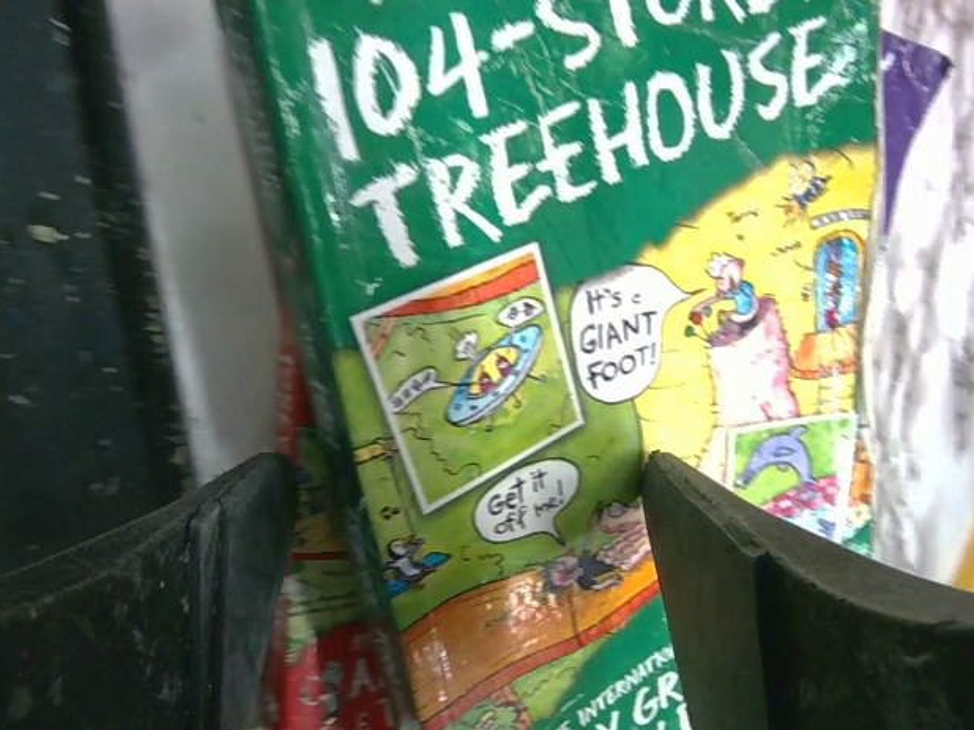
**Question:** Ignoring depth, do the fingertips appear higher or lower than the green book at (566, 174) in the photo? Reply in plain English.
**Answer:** In the photo, the fingertips appear lower than the green book at (566, 174).

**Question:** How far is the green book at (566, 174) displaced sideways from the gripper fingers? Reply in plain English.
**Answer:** About 19mm to the right, I think.

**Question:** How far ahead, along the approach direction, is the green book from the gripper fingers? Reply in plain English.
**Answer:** About 26mm, forward only.

